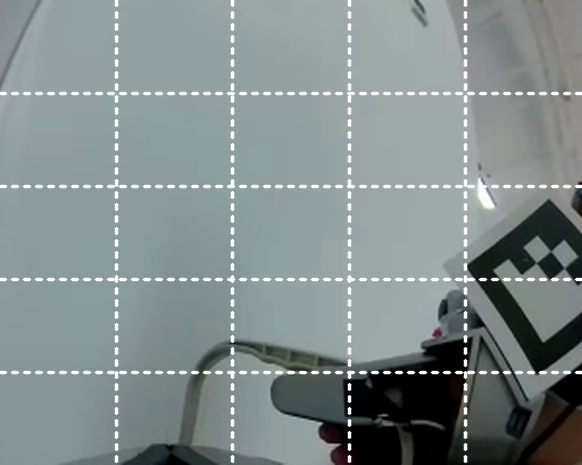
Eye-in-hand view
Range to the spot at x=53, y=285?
Around 20 centimetres

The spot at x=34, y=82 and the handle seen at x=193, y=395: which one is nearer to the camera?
The spot at x=34, y=82

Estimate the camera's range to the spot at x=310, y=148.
Around 45 centimetres

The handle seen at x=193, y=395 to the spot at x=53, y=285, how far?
Around 21 centimetres

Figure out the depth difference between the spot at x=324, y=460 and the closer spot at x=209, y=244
Around 15 centimetres

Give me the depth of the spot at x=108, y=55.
Around 26 centimetres

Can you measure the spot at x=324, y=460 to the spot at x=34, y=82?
Around 71 centimetres

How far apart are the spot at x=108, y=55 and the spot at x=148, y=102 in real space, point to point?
Around 7 centimetres

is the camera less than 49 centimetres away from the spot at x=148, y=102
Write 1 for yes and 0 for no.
1

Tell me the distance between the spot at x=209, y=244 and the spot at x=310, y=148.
Around 22 centimetres

